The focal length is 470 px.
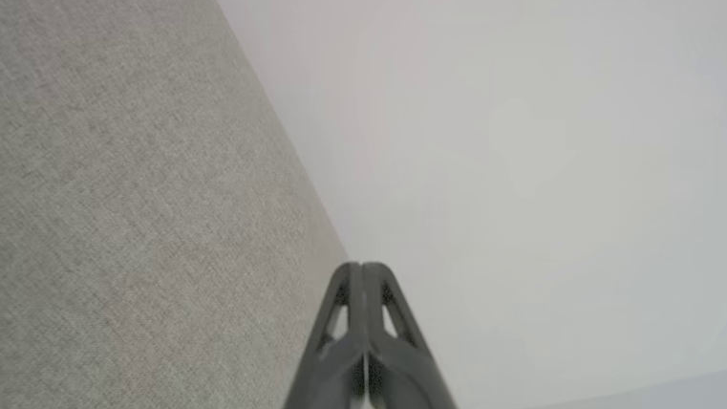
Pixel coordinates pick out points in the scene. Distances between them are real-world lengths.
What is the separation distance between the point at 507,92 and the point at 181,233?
0.446 meters

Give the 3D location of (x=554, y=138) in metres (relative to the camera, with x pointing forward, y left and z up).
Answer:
(0.584, -0.239, 0.084)

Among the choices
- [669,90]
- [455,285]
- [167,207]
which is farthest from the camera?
[455,285]

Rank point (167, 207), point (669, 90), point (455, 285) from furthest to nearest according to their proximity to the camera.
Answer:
point (455, 285) > point (669, 90) > point (167, 207)

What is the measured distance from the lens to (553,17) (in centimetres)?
50.8

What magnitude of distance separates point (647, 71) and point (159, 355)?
21.62 inches

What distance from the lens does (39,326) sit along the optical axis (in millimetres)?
161

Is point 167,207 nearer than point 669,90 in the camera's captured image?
Yes

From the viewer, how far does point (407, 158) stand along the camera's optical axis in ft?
2.062

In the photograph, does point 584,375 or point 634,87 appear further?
point 584,375

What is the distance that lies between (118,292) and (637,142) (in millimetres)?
583

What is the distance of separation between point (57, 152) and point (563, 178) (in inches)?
22.54

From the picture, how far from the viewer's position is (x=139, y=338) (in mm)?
196

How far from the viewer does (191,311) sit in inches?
8.95

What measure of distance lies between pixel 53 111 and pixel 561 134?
0.540m

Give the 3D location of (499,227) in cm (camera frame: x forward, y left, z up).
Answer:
(66.7, -19.3, -3.3)

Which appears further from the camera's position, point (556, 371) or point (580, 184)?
point (556, 371)

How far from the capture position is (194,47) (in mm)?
321

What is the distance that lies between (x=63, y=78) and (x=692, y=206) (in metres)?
0.678

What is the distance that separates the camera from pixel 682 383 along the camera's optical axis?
2.409 ft

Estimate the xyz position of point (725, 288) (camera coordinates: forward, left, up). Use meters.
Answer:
(0.647, -0.511, -0.118)

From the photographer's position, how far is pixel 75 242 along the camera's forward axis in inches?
7.21

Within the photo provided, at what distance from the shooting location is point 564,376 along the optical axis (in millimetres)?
810
